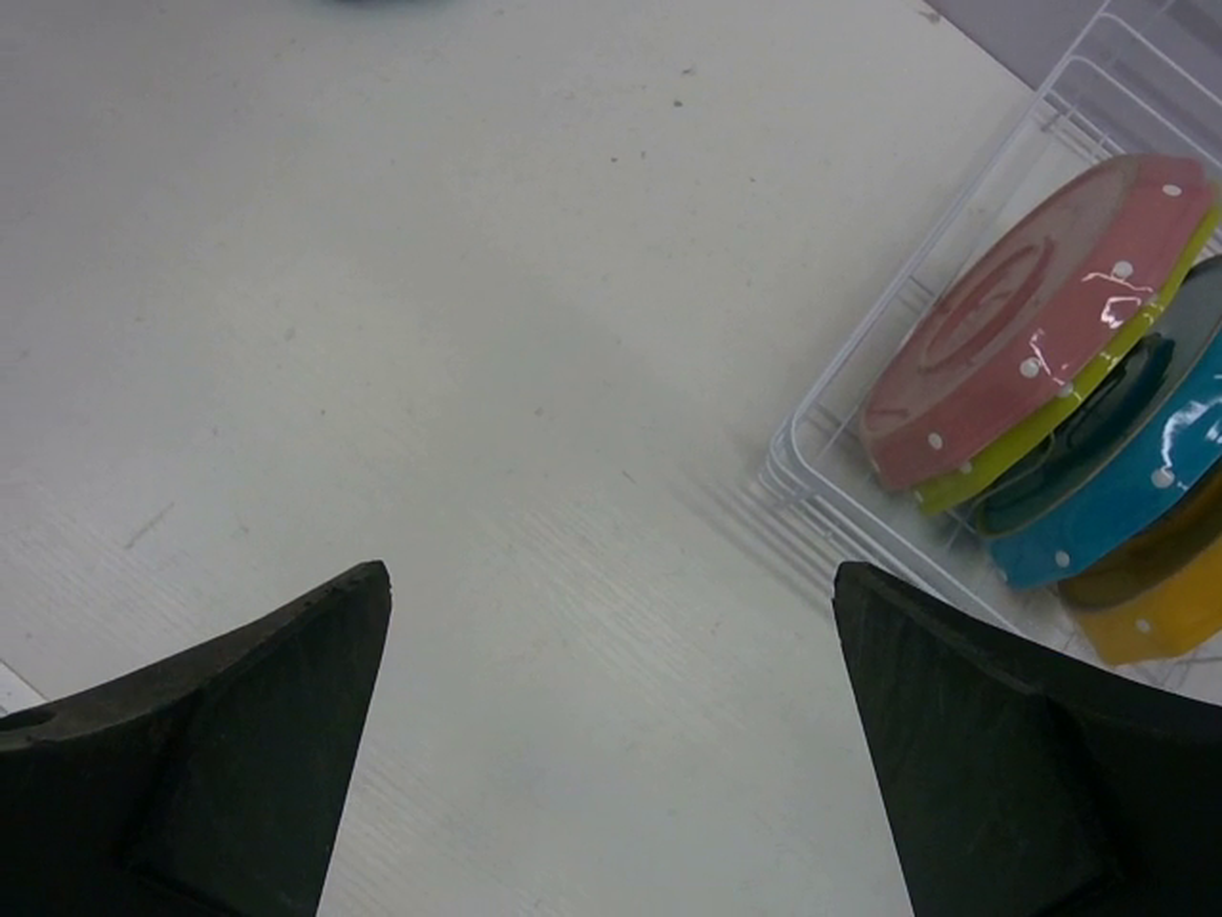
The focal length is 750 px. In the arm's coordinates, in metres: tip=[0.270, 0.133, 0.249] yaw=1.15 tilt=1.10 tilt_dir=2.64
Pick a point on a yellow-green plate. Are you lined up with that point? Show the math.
Yellow-green plate: pixel (1012, 457)
Going straight down, the gripper lands at: (536, 632)
Error right in the picture ≈ 0.189 m
Error up in the picture ≈ 0.066 m
Picture right, in the arm's axes = (cos(yaw), sin(yaw)) = (cos(1.15), sin(1.15)) = (0.408, 0.913)
Picture up, in the arm's axes = (-sin(yaw), cos(yaw)) = (-0.913, 0.408)
Move = error right × picture right + error up × picture up = 0.189 × (0.408, 0.913) + 0.066 × (-0.913, 0.408) = (0.017, 0.199) m
Goal = tip + move = (0.270, 0.133) + (0.017, 0.199) = (0.287, 0.332) m
Length of the move = √(0.017² + 0.199²) = 0.200 m
Lined up (within 0.02 m)? 0.200 ≥ 0.02, so no
